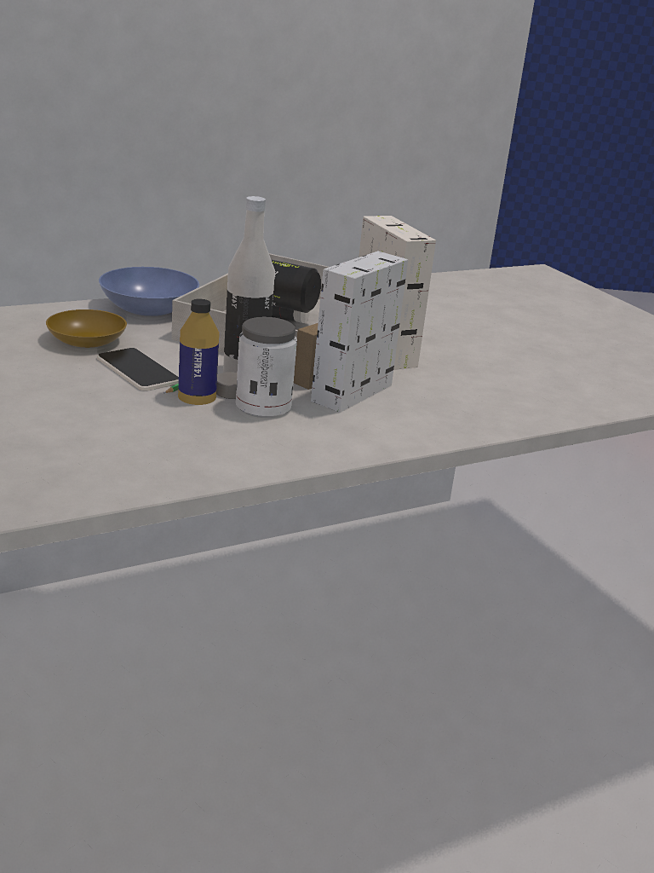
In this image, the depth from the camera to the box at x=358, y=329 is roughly 1.6 m.
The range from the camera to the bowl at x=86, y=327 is 1.8 m.
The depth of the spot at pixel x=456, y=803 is 2.0 m.
